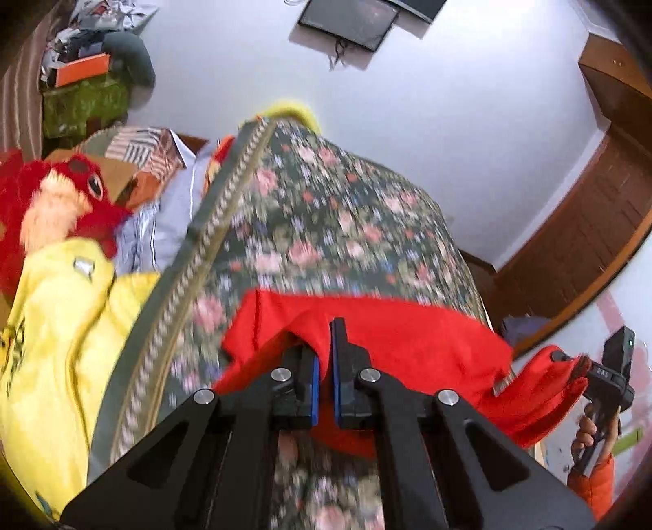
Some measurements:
How far apart, point to point, are point (310, 270) and point (532, 234)?
A: 224.2 cm
B: 342.8 cm
C: 524.4 cm
D: 146.6 cm
A
Looking at this photo, what's the depth of point (532, 234)?
A: 164.0 cm
B: 91.3 cm
C: 294.6 cm
A
How far is point (410, 358) from me, looking through this camera?
A: 29.4 cm
B: 59.2 cm
A
At what distance from the camera does point (466, 111) appear?
A: 54.0 cm
B: 106.4 cm
B
the depth at point (310, 270)?
A: 65.6 cm
B: 40.7 cm
B
farther from camera: point (396, 269) than point (246, 254)?
A: No
B: Yes
B
